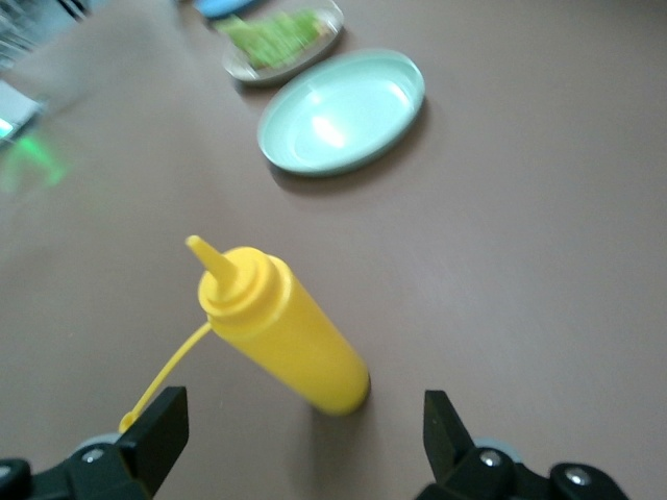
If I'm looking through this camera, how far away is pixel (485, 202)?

Looks like 34.2 cm.

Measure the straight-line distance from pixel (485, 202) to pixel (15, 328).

roughly 55.3 cm

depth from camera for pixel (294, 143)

That's 47.9 cm.

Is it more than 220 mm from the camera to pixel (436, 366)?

Yes.

